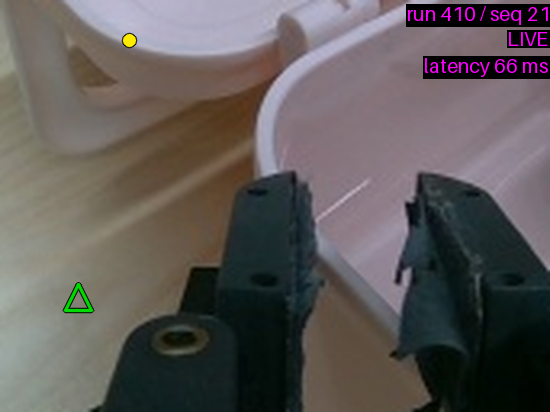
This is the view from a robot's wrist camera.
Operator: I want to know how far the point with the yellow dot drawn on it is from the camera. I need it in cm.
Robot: approximately 13.1 cm
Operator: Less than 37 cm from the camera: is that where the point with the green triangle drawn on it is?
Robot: yes
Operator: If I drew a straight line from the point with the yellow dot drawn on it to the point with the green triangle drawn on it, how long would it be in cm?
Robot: approximately 12.1 cm
